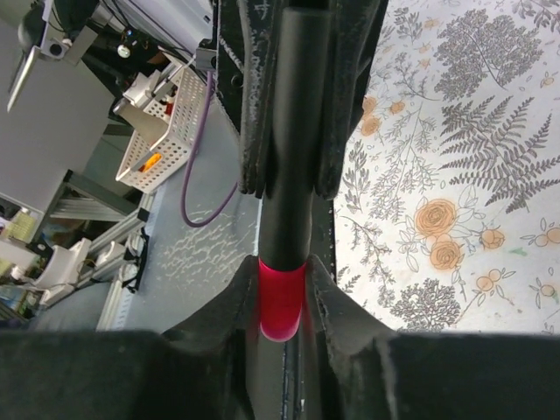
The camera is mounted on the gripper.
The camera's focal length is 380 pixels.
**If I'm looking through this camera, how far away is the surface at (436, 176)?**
14.8 in

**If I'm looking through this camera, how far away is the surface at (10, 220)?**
85.6 in

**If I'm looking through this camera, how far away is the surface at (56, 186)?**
85.9 in

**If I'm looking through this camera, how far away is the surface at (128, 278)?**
28.9 in

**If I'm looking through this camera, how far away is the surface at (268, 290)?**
4.8 in

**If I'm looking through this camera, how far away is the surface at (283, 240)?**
4.5 in

